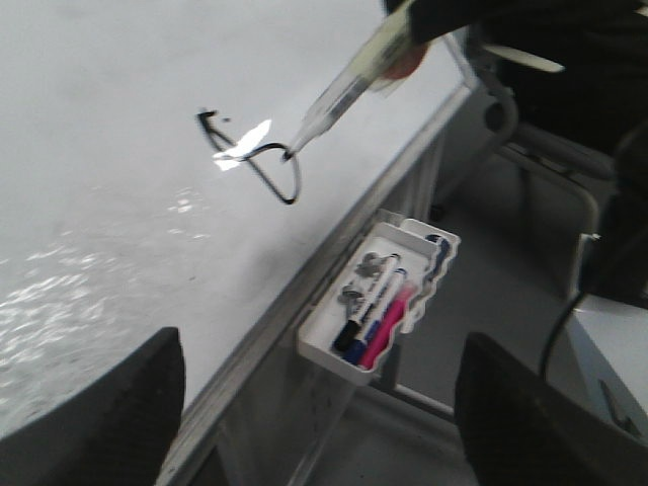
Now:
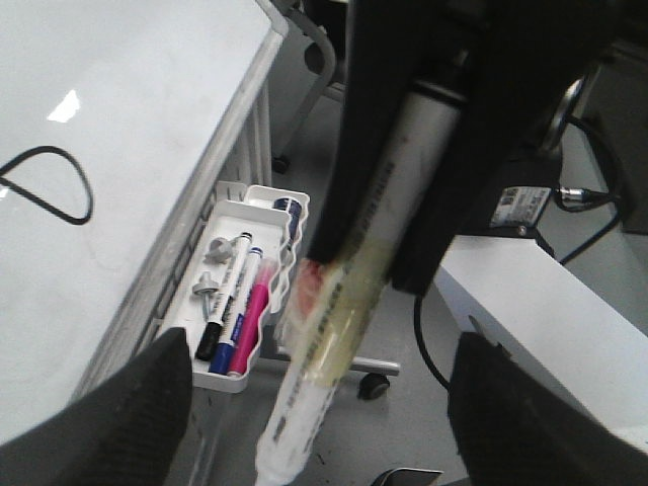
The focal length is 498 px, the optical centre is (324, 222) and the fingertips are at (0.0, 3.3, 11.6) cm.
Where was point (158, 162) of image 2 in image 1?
[347, 172]
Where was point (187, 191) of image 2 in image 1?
[363, 200]
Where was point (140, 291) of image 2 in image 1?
[314, 264]
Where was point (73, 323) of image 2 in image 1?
[268, 272]
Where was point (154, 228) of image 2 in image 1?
[333, 222]
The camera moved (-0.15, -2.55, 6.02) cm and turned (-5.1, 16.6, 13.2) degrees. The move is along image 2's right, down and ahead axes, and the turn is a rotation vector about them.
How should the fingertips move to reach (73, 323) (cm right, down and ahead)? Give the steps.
Match in image 1: (268, 272)
Lens distortion: small
Without the rotation = (268, 272) rotated by (5.1, -16.6, -13.2) degrees = (124, 259)
Parallax in y = 259 - 323 = -64 px
Pixels from centre = 259 - 222 = 37 px
Depth = (focal length * move down - pixels from centre * move ahead) / parallax = (498 * (-2.55) - 37 * 6.02) / (-64) = (-1269.9 - 222.74) / (-64) = -1492.64 / (-64) = 23.3 cm
Right of the camera = (x - centre x) * depth / focal length = (73 - 324) * 23.3 / 498 = -11.7 cm
Down from the camera = (y - centre y) * depth / focal length = (323 - 222) * 23.3 / 498 = 4.7 cm
Offset = (right, down, depth) - fingertips = (-11.7, 4.7, 23.3) - (0.0, 3.3, 11.6) = (-11.7, 1.4, 11.7) cm
Between the fingers? no
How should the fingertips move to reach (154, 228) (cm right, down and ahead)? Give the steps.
Match in image 1: (333, 222)
Lens distortion: small
Without the rotation = (333, 222) rotated by (5.1, -16.6, -13.2) degrees = (181, 192)
Parallax in y = 192 - 228 = -36 px
Pixels from centre = 192 - 222 = -30 px
Depth = (focal length * move down - pixels from centre * move ahead) / parallax = (498 * (-2.55) - (-30) * 6.02) / (-36) = (-1269.9 - (-180.6)) / (-36) = -1089.3 / (-36) = 30.3 cm
Right of the camera = (x - centre x) * depth / focal length = (154 - 324) * 30.3 / 498 = -10.3 cm
Down from the camera = (y - centre y) * depth / focal length = (228 - 222) * 30.3 / 498 = 0.4 cm
Offset = (right, down, depth) - fingertips = (-10.3, 0.4, 30.3) - (0.0, 3.3, 11.6) = (-10.3, -2.9, 18.7) cm
Between the fingers? no
